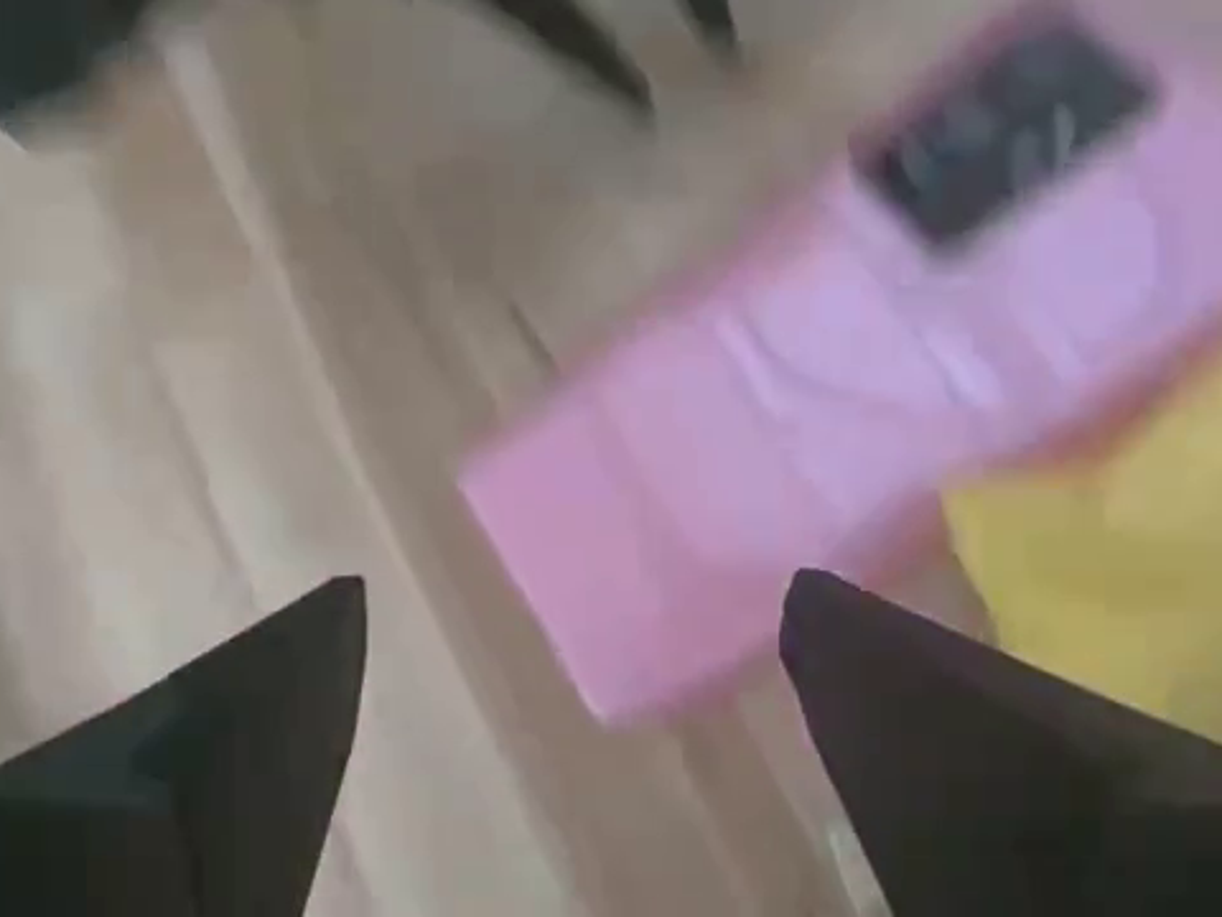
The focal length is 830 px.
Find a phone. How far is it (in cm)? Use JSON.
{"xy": [864, 383], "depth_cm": 15.6}
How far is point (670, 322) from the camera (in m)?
0.176
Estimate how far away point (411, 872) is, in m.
0.194
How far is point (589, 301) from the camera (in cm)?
18.5
